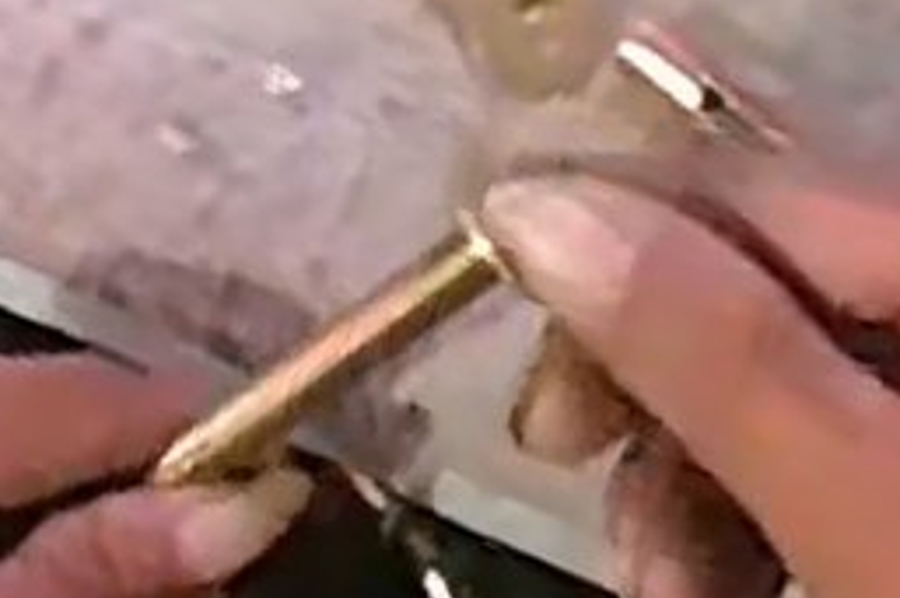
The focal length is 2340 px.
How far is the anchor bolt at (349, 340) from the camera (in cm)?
34.4
